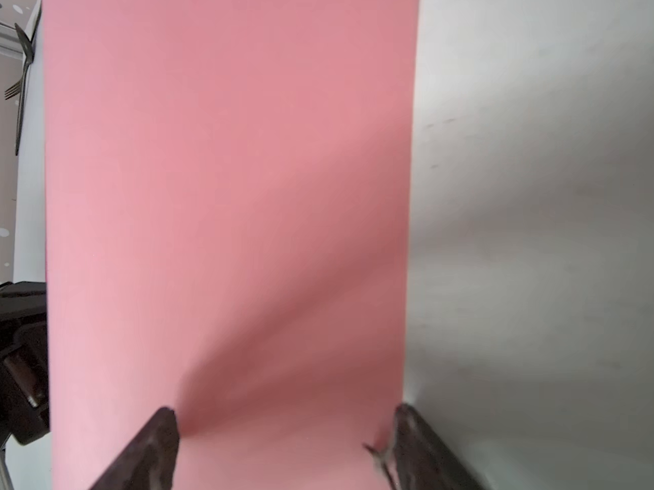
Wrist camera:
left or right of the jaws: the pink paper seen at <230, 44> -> Left.
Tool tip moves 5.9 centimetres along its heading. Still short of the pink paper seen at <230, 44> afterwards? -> No.
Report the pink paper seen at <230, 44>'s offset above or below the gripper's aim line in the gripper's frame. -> 8.8 centimetres up.
